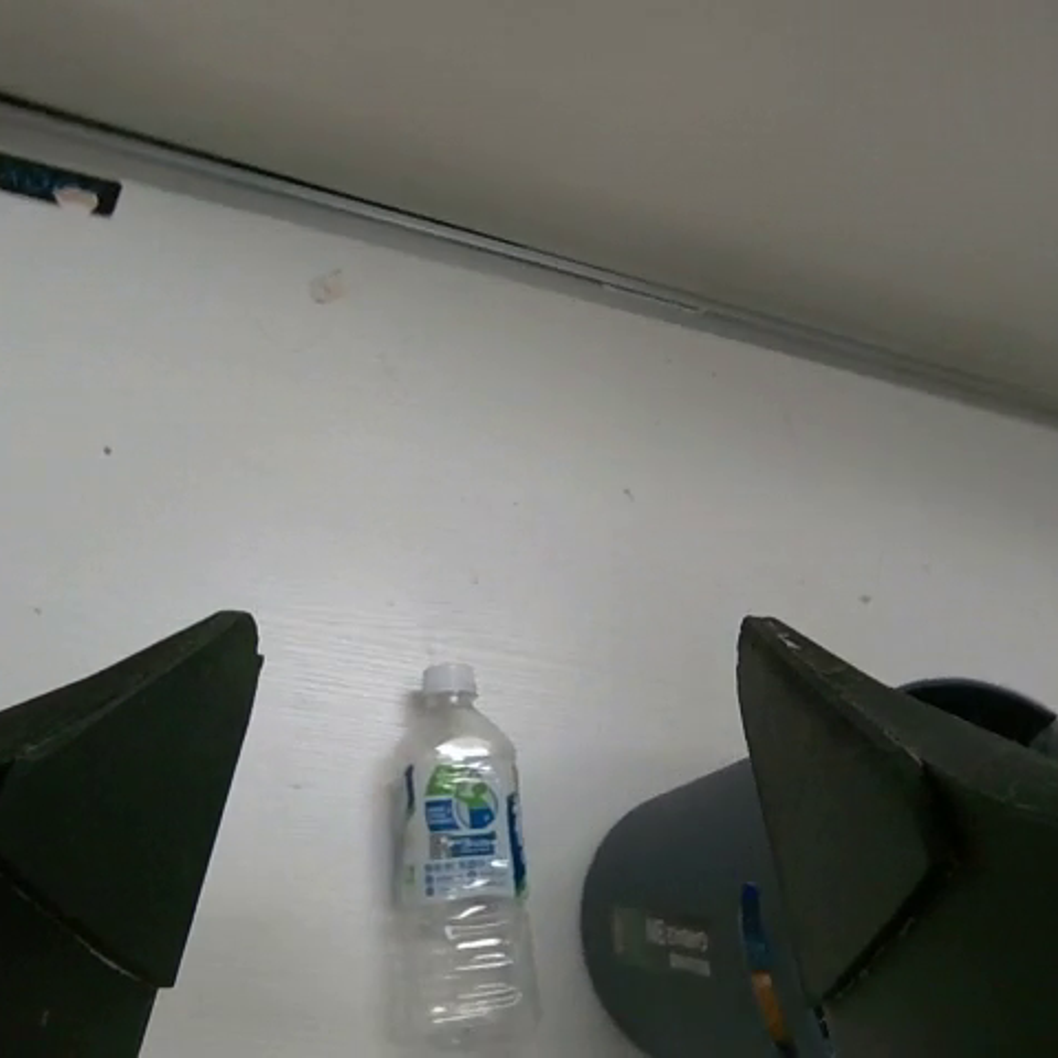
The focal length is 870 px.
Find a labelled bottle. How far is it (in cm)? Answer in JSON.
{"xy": [468, 997], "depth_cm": 42.0}
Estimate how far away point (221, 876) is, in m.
0.463
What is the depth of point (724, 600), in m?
0.624
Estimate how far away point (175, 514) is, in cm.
53.0
